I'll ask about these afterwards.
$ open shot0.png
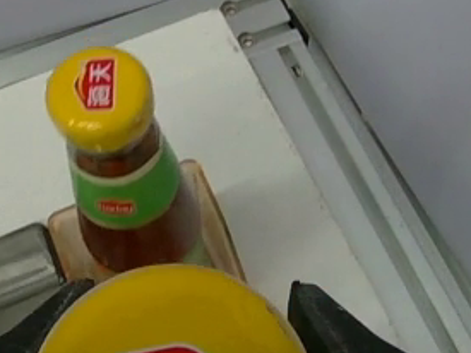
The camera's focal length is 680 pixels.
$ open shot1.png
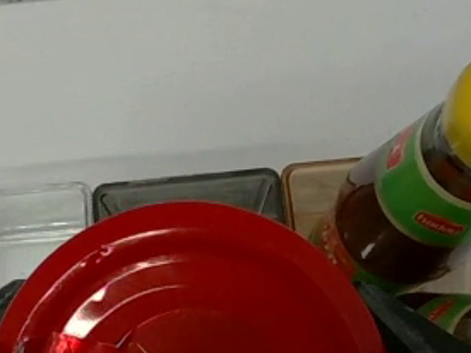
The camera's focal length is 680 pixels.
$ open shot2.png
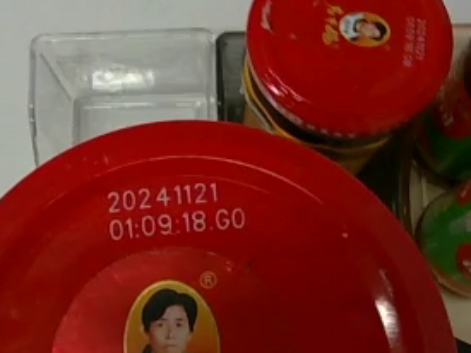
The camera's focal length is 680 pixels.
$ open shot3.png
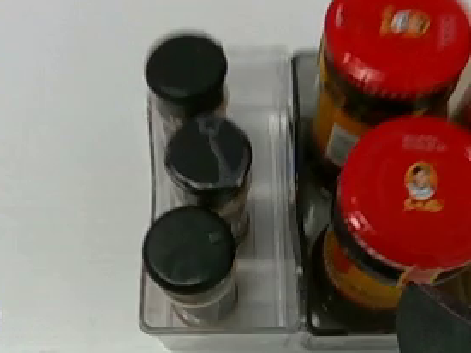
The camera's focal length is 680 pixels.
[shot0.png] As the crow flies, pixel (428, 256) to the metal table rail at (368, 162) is 68 millimeters.
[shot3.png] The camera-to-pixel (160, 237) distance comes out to 296 millimeters.
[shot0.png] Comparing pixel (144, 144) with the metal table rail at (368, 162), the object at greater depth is the metal table rail at (368, 162).
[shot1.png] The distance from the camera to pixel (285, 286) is 106 millimeters.
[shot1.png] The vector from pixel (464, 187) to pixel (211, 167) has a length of 189 millimeters.
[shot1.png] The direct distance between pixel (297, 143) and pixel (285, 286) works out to 260 millimeters.
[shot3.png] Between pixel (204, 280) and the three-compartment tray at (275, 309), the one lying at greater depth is the three-compartment tray at (275, 309).
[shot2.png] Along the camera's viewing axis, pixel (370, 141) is 219 millimeters out.
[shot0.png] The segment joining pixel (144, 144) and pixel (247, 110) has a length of 212 millimeters.
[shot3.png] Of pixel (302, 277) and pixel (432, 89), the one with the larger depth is pixel (302, 277).
